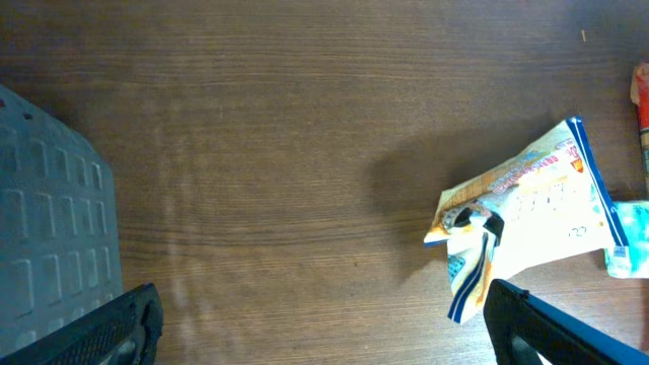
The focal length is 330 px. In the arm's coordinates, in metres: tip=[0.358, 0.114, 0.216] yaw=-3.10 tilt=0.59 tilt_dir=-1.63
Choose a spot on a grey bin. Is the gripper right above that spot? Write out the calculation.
Grey bin: pixel (59, 244)
Spot straight below the gripper: (309, 249)
Gap right in the image ~ -0.167 m
Gap up in the image ~ 0.008 m
Image right, in the arm's axes = (cos(yaw), sin(yaw)) = (cos(-3.10), sin(-3.10)) = (-0.999, -0.042)
Image up, in the arm's axes = (-sin(yaw), cos(yaw)) = (0.042, -0.999)
Move = gap right * image right + gap up * image up = -0.167 * (-0.999, -0.042) + 0.008 * (0.042, -0.999) = (0.167, -0.001) m
New position = tip + move = (0.358, 0.114) + (0.167, -0.001) = (0.525, 0.113) m
Length of the move = sqrt(0.167**2 + (-0.001)**2) = 0.167 m
Lined up (within 0.02 m)? 0.167 >= 0.02, so no
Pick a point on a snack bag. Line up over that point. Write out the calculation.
Snack bag: pixel (528, 216)
Spot straight below the gripper: (309, 249)
Gap right in the image ~ 0.198 m
Gap up in the image ~ 0.032 m
Image right, in the arm's axes = (cos(yaw), sin(yaw)) = (cos(-3.10), sin(-3.10)) = (-0.999, -0.042)
Image up, in the arm's axes = (-sin(yaw), cos(yaw)) = (0.042, -0.999)
Move = gap right * image right + gap up * image up = 0.198 * (-0.999, -0.042) + 0.032 * (0.042, -0.999) = (-0.196, -0.040) m
New position = tip + move = (0.358, 0.114) + (-0.196, -0.040) = (0.162, 0.074) m
Length of the move = sqrt((-0.196)**2 + (-0.040)**2) = 0.200 m
Already lined up (within 0.02 m)? 0.200 >= 0.02, so no
